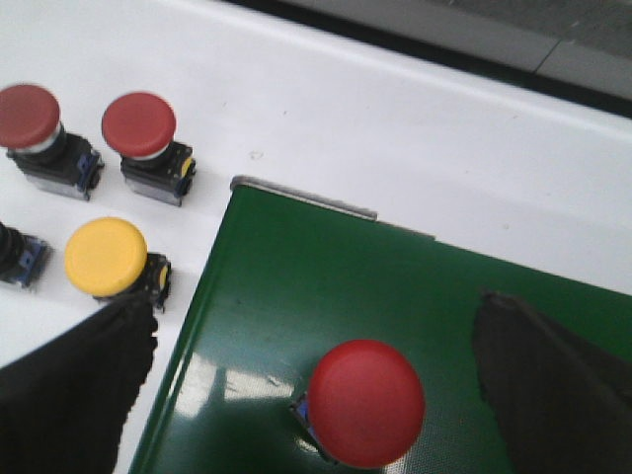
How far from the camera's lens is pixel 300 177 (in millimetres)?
335

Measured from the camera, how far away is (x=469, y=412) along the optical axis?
0.23 metres

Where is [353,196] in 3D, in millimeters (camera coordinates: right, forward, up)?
(25, 334, 13)

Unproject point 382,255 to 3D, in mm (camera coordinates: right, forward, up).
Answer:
(34, 248, -21)

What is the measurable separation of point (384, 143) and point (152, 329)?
27.1 cm

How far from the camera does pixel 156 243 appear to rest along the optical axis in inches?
12.11

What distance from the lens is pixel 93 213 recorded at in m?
0.31

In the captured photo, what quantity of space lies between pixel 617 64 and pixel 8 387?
0.39 meters

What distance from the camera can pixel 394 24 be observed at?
36.6 centimetres

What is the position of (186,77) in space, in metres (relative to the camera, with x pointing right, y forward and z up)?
(-0.096, 0.358, 0.101)

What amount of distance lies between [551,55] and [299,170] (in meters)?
0.20

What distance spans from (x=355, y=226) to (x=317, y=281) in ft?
0.12

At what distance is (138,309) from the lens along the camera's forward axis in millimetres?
98

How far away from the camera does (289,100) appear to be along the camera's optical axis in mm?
358

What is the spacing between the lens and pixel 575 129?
0.37m

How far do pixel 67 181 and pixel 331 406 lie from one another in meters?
0.22

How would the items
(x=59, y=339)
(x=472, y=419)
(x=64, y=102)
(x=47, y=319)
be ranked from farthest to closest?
(x=64, y=102) > (x=47, y=319) > (x=472, y=419) > (x=59, y=339)

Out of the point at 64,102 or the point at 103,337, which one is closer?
the point at 103,337

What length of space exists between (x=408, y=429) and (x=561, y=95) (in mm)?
322

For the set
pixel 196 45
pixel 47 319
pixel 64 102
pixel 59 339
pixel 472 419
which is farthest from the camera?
pixel 196 45

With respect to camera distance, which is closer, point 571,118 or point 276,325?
point 276,325

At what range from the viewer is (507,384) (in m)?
0.09

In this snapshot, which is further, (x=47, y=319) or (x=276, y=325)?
(x=47, y=319)
